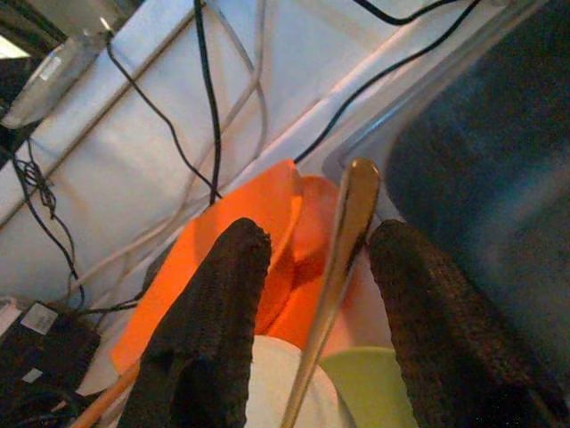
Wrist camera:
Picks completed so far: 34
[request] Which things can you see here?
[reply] A gold-coloured metal utensil, orange items, a pale green item, a white rounded item, a dark bin-like object, several cables and two dark gripper fingers.
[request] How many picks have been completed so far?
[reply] 34 picks
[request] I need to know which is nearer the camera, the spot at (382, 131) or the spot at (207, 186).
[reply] the spot at (382, 131)
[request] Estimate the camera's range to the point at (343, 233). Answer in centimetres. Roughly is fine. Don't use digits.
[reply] ten centimetres
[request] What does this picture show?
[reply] Two dark, textured gripper fingers are on either side of a shiny gold-coloured utensil, with orange, white and green items behind it and loose cables against a pale surface.
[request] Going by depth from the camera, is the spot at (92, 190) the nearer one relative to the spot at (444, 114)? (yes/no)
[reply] no
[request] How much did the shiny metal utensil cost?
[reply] Can't tell from the photo.
